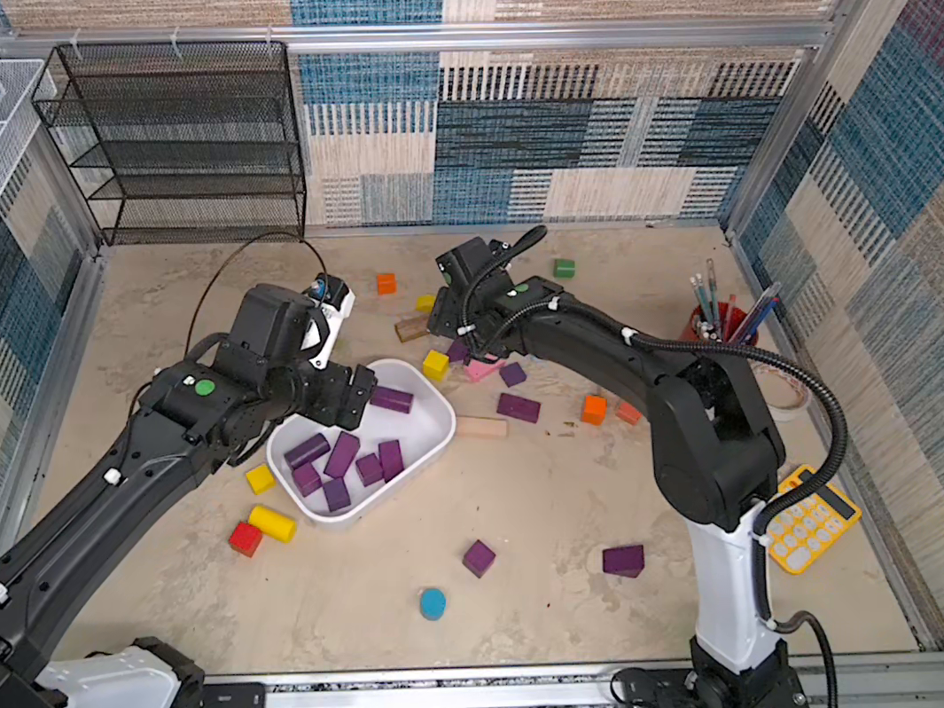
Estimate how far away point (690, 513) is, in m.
0.569
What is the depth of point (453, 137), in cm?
113.0
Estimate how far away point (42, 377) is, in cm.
110.1
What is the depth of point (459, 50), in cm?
100.9
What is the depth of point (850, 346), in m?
0.976
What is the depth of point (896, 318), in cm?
88.4
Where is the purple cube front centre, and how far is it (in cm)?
(479, 558), 84.5 cm
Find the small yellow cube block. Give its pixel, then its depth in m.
(260, 482), 0.913 m
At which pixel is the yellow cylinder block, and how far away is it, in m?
(283, 528), 0.872 m
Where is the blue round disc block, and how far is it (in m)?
(432, 602), 0.805 m
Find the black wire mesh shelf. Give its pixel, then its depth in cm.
(136, 121), 108.0 cm
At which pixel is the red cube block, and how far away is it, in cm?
(245, 538), 87.1 cm
